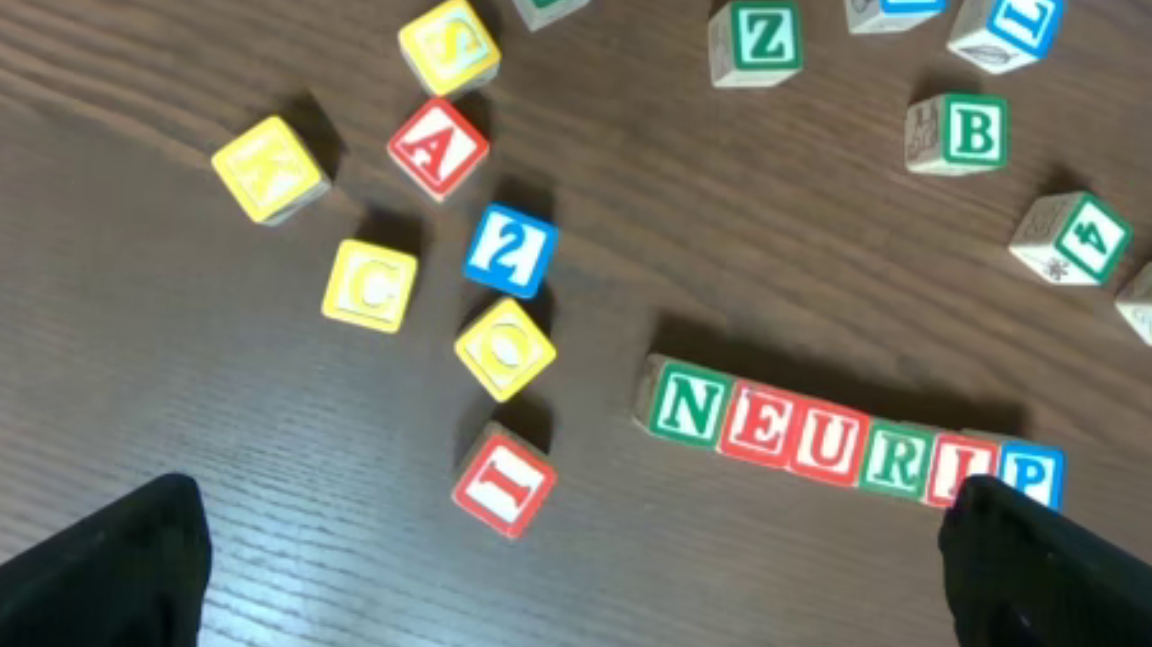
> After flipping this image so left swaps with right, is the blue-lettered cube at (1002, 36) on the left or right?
Left.
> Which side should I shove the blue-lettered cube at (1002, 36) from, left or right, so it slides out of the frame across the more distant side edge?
Right.
